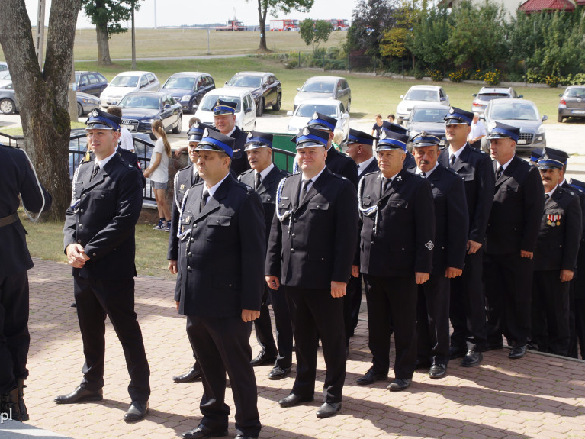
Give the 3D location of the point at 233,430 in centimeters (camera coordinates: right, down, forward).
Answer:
(-43, 151, 519)

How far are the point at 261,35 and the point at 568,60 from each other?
30.8m

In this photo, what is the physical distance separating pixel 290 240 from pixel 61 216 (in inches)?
353

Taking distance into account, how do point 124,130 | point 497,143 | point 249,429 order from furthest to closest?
point 124,130, point 497,143, point 249,429

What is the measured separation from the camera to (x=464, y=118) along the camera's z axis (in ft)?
23.9

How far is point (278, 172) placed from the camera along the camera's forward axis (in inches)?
266

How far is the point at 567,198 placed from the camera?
7520mm

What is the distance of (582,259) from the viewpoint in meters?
7.95

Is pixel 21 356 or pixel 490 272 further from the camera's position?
pixel 490 272

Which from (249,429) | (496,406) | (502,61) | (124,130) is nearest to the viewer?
(249,429)

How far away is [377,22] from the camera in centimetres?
5488

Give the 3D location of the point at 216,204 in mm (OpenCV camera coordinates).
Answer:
(-518, -104, 4921)

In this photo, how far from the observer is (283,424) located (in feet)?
17.5

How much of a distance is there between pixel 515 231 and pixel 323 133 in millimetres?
2667

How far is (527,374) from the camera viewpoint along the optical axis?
6.68 metres

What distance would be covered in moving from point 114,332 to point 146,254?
12.6 ft

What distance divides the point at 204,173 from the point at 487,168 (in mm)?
3202

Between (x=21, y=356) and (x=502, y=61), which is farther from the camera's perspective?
(x=502, y=61)

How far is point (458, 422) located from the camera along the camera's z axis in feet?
17.8

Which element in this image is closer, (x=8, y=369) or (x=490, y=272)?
(x=8, y=369)

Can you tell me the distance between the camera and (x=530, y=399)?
5.98 meters

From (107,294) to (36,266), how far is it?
5.50 metres

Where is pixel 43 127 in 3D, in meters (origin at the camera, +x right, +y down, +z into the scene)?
(-4.47, -1.66, 12.96)
